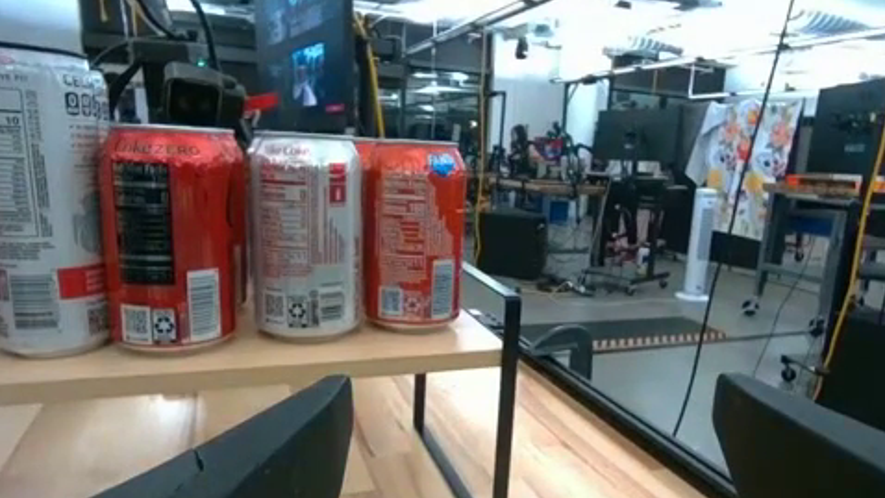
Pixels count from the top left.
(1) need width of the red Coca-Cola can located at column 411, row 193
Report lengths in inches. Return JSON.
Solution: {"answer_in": 2.3}
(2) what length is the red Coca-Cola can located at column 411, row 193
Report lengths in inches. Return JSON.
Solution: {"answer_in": 4.6}
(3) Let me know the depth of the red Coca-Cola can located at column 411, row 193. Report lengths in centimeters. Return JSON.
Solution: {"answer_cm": 36.7}
